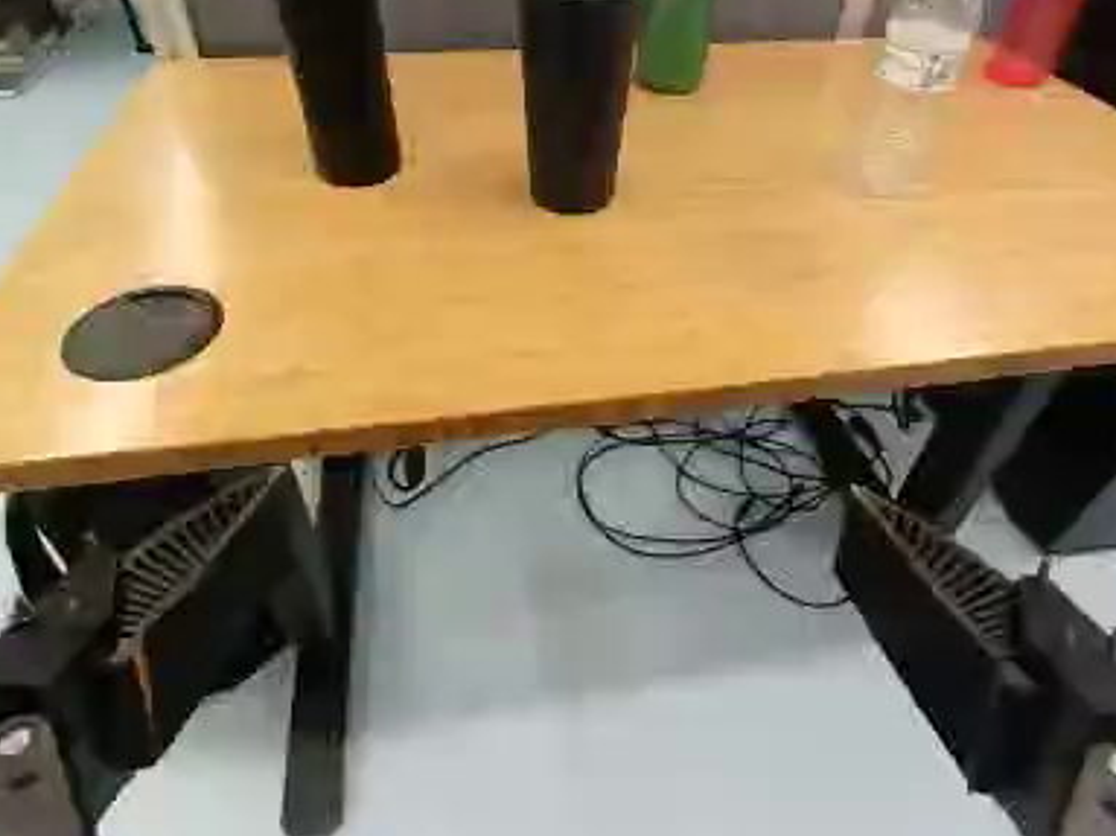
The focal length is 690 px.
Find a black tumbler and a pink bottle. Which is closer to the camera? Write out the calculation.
Black tumbler: pixel (572, 94), depth ~ 49.9 cm
Pink bottle: pixel (1047, 1), depth ~ 74.5 cm
Comparison: 49.9 < 74.5
Answer: black tumbler
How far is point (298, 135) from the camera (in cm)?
66.5
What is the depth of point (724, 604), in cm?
106.7
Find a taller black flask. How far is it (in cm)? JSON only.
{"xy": [327, 21], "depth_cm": 50.3}
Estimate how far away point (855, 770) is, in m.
0.897
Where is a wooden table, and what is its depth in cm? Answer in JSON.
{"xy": [482, 316], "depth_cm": 46.9}
